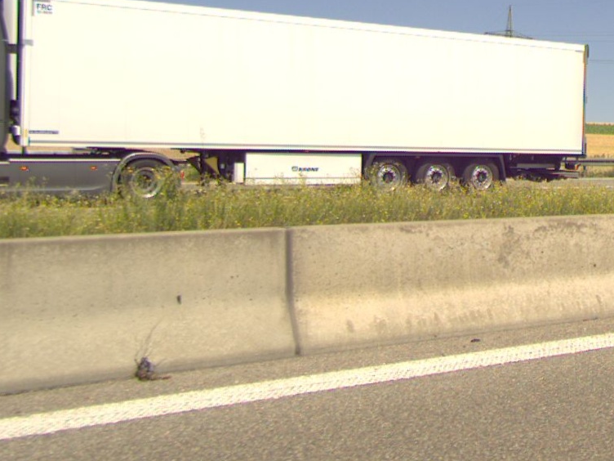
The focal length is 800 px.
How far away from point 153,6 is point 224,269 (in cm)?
1247

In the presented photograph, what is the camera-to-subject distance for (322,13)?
18.1 m

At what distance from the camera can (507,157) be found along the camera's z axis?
66.7 feet

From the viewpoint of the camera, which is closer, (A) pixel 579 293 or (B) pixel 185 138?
(A) pixel 579 293

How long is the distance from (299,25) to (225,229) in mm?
13130

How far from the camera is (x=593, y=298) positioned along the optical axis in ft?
21.2

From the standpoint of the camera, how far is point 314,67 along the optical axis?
18.2 meters

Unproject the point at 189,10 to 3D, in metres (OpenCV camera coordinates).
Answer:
(-2.41, -4.41, 17.11)

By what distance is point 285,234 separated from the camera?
5.73 meters

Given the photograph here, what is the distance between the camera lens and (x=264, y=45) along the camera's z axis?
17.7 metres

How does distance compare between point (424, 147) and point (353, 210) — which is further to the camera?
point (424, 147)

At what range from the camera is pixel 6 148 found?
1657cm

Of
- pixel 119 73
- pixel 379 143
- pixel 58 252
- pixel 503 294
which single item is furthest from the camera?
pixel 379 143

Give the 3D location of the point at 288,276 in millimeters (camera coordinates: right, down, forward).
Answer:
(-108, 298, 5712)

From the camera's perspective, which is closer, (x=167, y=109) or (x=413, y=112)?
(x=167, y=109)

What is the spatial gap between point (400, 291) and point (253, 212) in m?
1.58

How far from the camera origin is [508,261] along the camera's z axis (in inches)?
249

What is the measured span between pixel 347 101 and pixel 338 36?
4.77 feet

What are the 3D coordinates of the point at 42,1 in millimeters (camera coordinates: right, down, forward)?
(-4961, -4236, 16228)

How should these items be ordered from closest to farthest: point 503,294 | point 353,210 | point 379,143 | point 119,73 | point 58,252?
1. point 58,252
2. point 503,294
3. point 353,210
4. point 119,73
5. point 379,143

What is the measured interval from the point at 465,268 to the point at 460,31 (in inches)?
559

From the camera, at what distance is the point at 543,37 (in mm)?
20103

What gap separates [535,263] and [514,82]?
1450 cm
